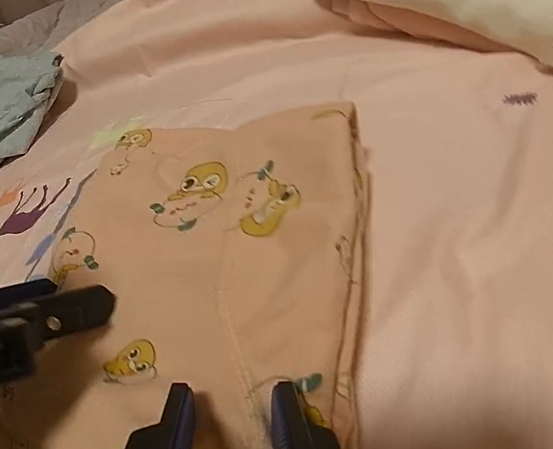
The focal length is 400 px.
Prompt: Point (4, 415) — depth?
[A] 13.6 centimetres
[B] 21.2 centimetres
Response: [A] 13.6 centimetres

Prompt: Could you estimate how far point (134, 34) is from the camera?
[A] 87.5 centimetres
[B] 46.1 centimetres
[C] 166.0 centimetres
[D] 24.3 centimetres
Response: [B] 46.1 centimetres

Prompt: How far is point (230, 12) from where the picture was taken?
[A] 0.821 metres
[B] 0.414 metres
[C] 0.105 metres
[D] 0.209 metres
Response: [B] 0.414 metres

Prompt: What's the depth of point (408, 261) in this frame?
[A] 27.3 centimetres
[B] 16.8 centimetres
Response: [B] 16.8 centimetres

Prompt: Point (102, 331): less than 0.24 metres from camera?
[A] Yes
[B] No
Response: [A] Yes

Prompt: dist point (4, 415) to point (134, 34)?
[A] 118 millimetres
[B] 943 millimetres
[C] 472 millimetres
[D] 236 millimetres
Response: [C] 472 millimetres

